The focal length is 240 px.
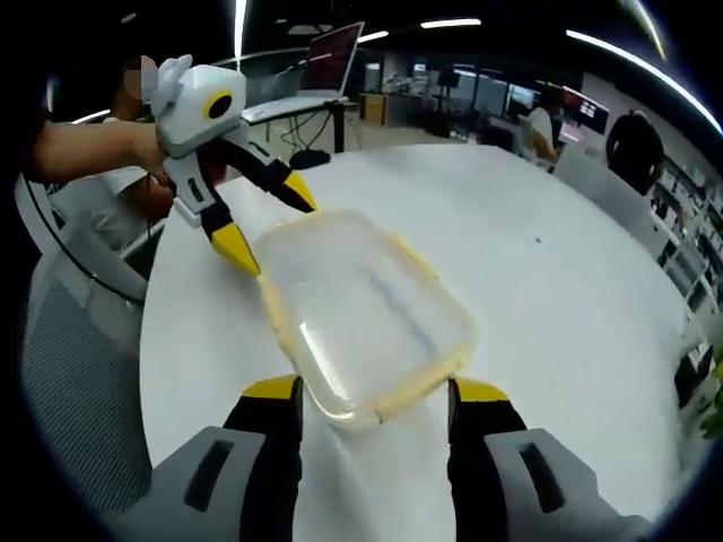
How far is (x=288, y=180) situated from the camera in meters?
0.20

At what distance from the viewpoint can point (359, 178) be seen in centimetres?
45.0

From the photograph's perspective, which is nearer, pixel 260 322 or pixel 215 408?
pixel 215 408

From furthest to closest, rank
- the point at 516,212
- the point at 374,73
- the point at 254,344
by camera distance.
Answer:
the point at 374,73 > the point at 516,212 > the point at 254,344

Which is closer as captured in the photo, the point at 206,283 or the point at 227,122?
the point at 227,122

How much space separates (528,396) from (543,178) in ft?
2.59

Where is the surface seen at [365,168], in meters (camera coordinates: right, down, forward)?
(-0.012, -0.235, 0.494)

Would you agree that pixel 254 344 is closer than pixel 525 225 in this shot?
Yes

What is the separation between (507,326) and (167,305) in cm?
39.7

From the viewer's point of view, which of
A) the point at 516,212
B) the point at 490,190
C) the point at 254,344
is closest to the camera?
the point at 254,344

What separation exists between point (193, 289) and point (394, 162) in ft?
1.66

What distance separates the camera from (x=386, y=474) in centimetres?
12.6

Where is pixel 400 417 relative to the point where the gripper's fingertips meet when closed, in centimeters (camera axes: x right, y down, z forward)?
(1.1, 5.3, 3.1)

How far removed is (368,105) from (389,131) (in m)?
1.02

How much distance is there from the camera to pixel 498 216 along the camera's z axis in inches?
14.89

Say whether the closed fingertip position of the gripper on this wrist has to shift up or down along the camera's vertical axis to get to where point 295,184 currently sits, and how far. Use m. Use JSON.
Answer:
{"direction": "up", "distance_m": 0.141}

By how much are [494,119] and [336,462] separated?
4889 millimetres

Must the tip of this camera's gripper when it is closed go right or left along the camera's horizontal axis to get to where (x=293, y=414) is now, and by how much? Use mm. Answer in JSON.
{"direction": "left", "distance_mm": 39}

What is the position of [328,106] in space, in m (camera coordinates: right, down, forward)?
(-0.107, -0.425, 0.489)

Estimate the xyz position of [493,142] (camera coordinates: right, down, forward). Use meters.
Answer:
(2.274, -2.456, 3.534)

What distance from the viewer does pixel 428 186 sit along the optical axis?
1.441ft

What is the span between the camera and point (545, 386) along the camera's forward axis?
166mm

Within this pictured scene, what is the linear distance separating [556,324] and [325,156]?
555mm

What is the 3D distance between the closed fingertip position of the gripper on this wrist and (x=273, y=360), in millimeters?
115

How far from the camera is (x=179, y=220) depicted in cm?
35.7

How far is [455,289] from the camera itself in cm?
25.2

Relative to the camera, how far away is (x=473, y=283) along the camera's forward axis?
25.9 centimetres
